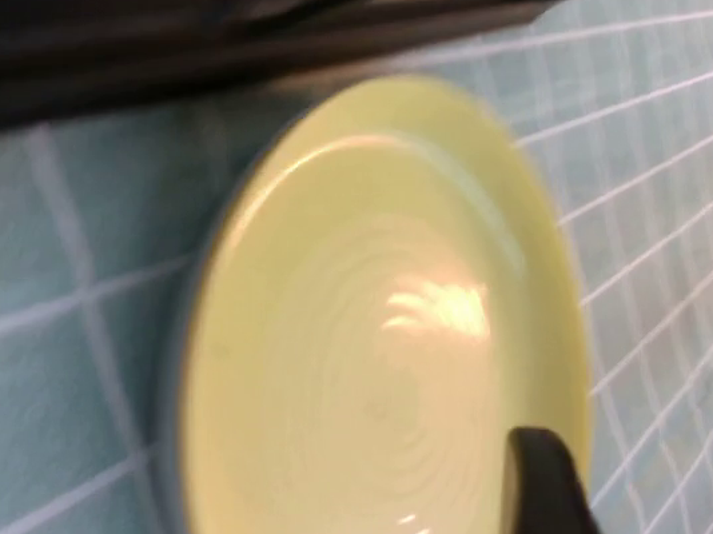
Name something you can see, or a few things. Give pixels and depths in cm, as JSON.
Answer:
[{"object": "plate", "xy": [373, 358], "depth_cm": 25.9}]

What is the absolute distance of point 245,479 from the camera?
213mm

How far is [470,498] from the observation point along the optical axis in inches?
11.30

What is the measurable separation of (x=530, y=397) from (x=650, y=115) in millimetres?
230

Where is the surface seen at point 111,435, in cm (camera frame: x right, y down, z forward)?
(-5.9, 4.1, 19.7)

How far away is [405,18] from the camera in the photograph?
25.2 centimetres

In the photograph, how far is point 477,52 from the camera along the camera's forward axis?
0.326 m

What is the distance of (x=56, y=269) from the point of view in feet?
0.625

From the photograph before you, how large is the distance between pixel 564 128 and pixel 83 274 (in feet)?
0.836

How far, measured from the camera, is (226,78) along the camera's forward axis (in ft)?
0.723

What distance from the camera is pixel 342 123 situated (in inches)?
9.54

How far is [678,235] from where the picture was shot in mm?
483

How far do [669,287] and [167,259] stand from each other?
338 mm

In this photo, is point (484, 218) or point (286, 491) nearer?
point (286, 491)

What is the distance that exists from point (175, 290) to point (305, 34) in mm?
76

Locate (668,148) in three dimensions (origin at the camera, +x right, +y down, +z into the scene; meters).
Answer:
(0.185, -0.070, 0.482)

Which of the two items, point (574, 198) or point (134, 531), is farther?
point (574, 198)

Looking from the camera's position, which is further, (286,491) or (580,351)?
(580,351)
